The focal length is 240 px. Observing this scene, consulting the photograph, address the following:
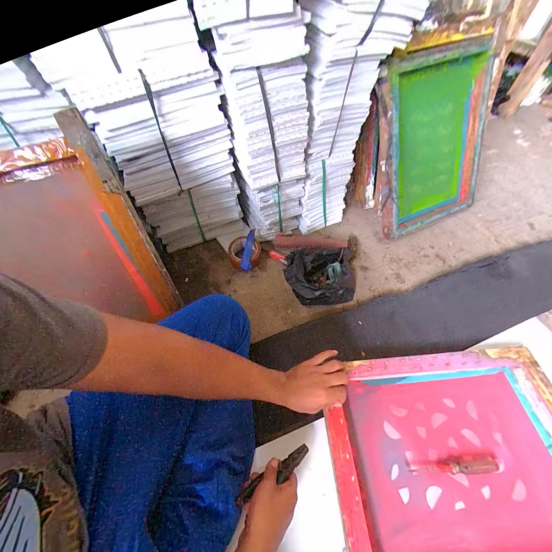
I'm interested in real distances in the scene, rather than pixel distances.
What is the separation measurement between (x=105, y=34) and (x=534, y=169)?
1.35 metres

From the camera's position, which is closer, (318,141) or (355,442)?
(355,442)

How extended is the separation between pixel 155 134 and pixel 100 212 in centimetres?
20.8

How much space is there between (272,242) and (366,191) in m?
0.36

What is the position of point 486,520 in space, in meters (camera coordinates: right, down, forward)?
(0.368, 0.427, 0.423)

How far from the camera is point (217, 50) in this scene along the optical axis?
1.530 feet

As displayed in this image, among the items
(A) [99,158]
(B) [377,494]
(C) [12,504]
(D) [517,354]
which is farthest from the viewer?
(D) [517,354]

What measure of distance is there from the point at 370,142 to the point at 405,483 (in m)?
0.83

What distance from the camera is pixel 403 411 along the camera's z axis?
518mm

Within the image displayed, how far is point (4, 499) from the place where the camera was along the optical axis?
0.745 feet

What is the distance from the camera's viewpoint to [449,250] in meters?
0.76

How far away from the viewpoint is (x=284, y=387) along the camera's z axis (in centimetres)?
47.1

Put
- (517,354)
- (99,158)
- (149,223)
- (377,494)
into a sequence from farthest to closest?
(149,223) > (517,354) > (377,494) > (99,158)

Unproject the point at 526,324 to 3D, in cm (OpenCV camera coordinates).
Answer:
(62.0, 11.9, 59.9)

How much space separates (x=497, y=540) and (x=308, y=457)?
326mm

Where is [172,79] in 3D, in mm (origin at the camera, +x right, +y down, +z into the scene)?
(-195, -371, 458)

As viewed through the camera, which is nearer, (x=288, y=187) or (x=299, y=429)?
(x=299, y=429)

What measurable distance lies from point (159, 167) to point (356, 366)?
2.130ft

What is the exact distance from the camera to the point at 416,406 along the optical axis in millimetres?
523

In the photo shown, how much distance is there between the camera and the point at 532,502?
428mm

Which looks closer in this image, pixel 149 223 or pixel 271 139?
pixel 271 139

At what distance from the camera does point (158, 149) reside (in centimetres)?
54.8

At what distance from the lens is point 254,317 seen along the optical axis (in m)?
0.67
